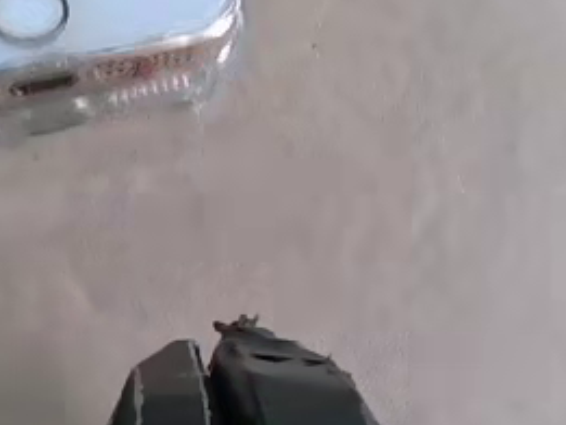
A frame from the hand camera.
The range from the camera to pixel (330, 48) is 0.15 m.
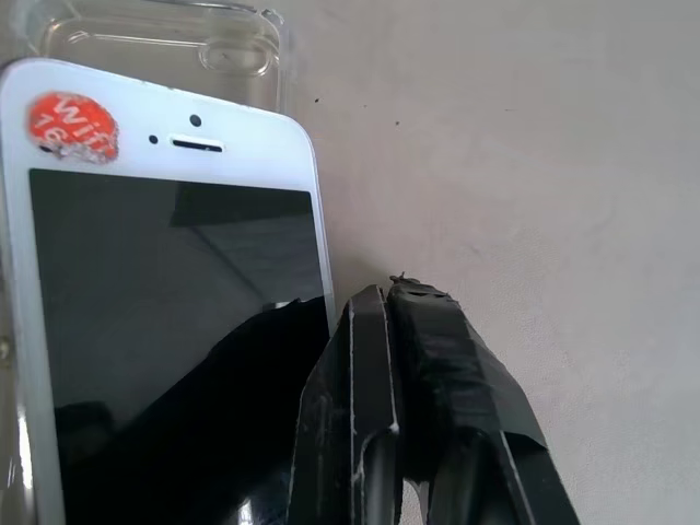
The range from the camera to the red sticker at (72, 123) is 0.07 m.
